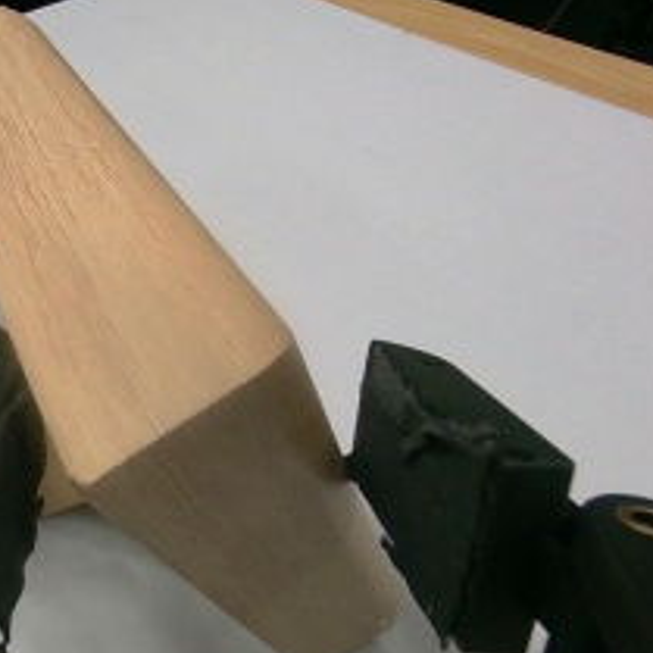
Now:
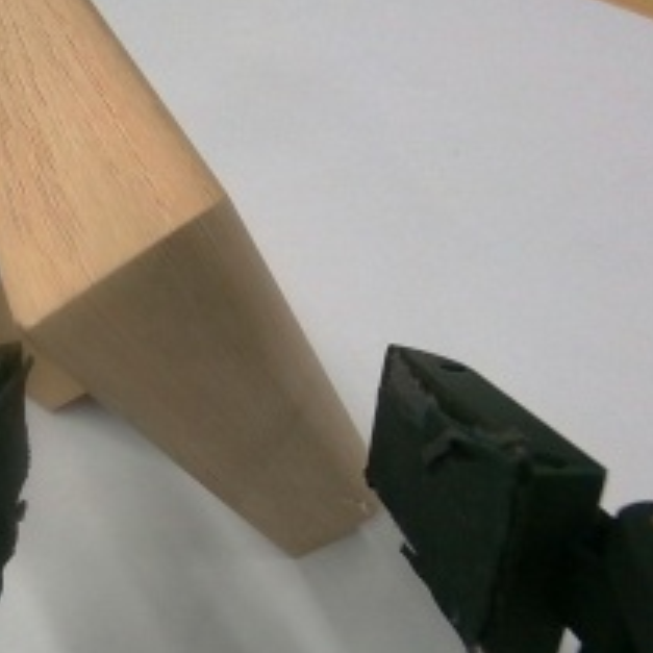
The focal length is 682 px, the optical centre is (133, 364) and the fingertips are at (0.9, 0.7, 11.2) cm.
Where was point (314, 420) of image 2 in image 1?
[351, 544]
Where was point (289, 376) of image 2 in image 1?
[332, 503]
